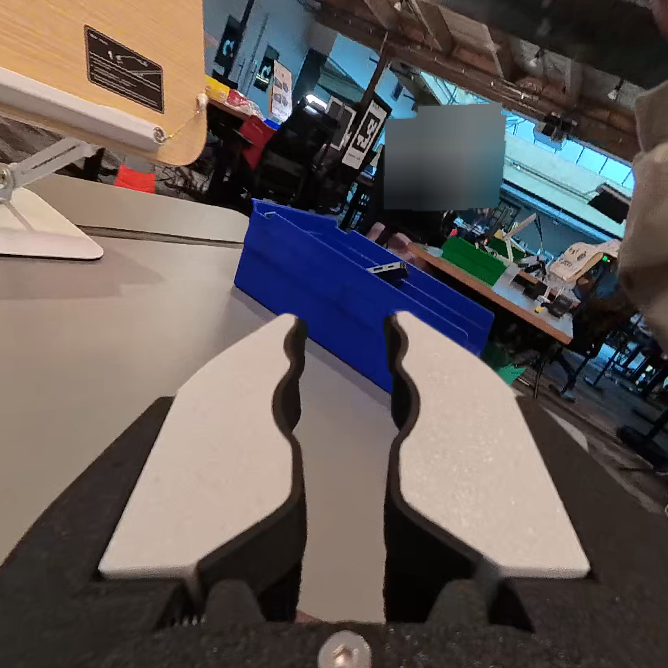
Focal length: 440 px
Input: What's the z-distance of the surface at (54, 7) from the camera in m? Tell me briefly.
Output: The surface at (54, 7) is at a depth of 0.328 meters.
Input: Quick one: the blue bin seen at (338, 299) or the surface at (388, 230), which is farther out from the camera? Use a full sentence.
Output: Between the surface at (388, 230) and the blue bin seen at (338, 299), the one lying at greater depth is the surface at (388, 230).
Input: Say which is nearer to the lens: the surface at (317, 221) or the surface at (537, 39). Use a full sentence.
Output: Between the surface at (317, 221) and the surface at (537, 39), the one more in the foreground is the surface at (317, 221).
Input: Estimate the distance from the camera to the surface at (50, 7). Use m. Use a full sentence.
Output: The range from the camera to the surface at (50, 7) is 0.326 meters.
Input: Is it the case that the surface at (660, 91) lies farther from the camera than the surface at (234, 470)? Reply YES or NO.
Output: YES
